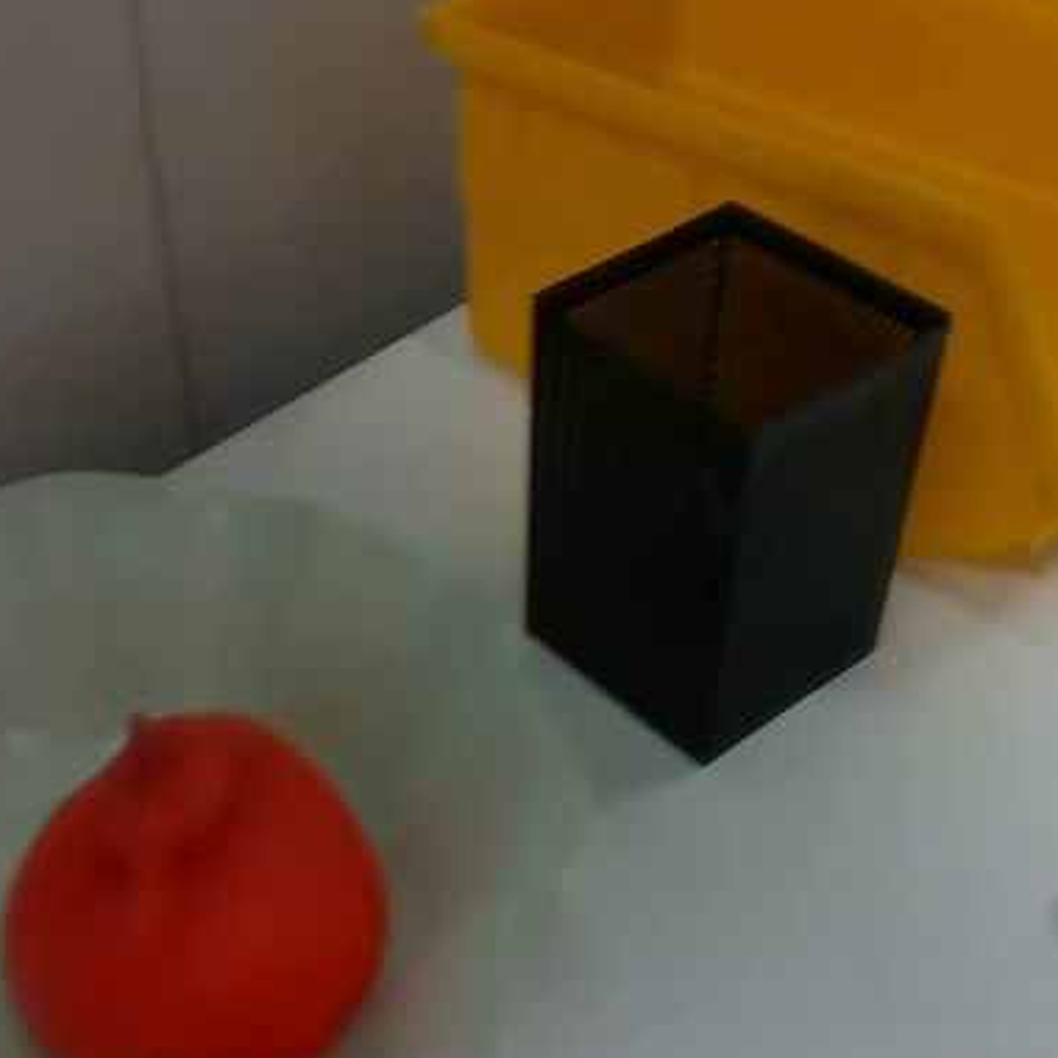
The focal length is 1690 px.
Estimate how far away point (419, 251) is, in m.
0.646
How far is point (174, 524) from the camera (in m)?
0.432
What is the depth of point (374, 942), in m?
0.371
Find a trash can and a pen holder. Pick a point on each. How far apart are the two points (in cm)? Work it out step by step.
Trash can: pixel (861, 176), depth ≈ 42.0 cm
Pen holder: pixel (736, 480), depth ≈ 37.3 cm
Offset in the image plane ≈ 8.8 cm
Depth offset = 42.0 − 37.3 = 4.7 cm
Distance = √(offset in the image plane² + depth offset²) = √(8.8² + 4.7²) = 10.0 cm
